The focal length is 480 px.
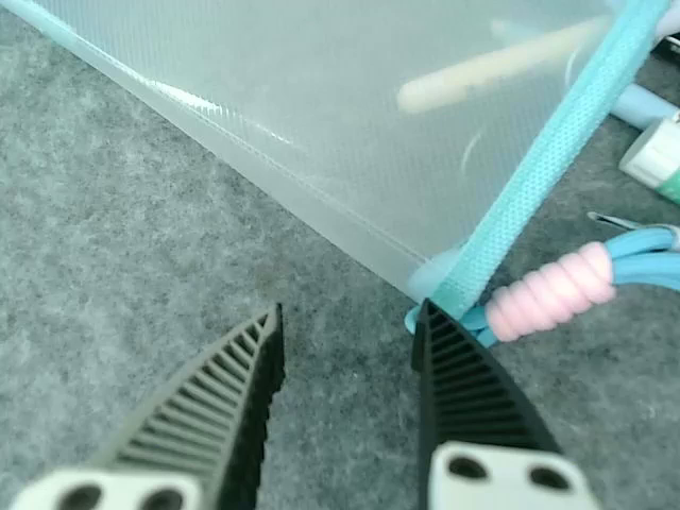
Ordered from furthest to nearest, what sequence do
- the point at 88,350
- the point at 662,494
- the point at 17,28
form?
the point at 17,28
the point at 88,350
the point at 662,494

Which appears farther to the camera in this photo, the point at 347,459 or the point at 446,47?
the point at 446,47

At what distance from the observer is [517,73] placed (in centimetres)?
17.2

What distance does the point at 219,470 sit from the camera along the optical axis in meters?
0.080

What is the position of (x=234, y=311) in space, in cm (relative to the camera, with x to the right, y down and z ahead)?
(-3.4, 1.8, 15.7)

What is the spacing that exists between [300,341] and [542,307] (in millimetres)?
73

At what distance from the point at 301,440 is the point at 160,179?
102 millimetres

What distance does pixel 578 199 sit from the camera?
15.8cm

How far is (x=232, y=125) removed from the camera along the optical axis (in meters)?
0.176

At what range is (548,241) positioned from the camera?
15.5 cm

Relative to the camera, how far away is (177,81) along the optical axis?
0.600ft

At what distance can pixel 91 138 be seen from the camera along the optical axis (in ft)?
0.586

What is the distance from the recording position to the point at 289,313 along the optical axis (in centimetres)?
15.5

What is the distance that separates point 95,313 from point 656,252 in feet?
0.562

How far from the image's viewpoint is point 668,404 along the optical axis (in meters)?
0.139

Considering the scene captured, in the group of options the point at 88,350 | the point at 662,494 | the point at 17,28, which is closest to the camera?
the point at 662,494

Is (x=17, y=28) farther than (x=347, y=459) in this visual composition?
Yes

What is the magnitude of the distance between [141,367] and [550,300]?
0.414ft

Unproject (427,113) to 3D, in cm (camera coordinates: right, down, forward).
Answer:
(3.2, -5.1, 17.1)

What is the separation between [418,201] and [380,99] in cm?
4.2

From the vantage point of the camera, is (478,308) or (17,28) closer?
(478,308)

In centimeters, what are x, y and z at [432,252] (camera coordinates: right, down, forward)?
(3.1, -0.1, 15.7)

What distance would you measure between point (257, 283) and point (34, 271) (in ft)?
0.257
